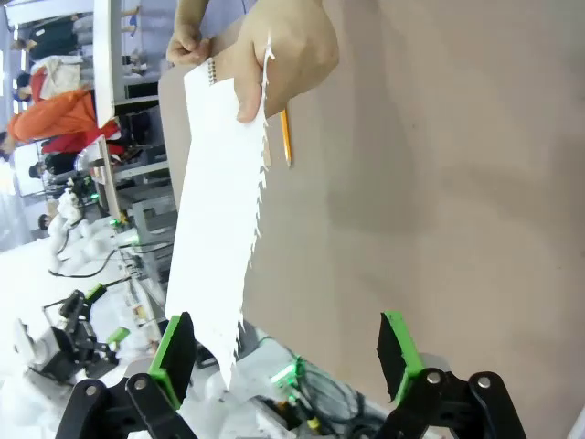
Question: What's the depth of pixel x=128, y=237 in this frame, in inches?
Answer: 89.5 in.

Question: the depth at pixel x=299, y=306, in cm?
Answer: 54.1 cm.

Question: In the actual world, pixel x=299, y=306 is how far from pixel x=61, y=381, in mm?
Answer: 421 mm.

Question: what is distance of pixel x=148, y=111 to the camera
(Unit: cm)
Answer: 335.0 cm.

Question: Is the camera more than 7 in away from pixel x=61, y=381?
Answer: Yes.

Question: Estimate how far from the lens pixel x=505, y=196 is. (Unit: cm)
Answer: 24.3 cm.

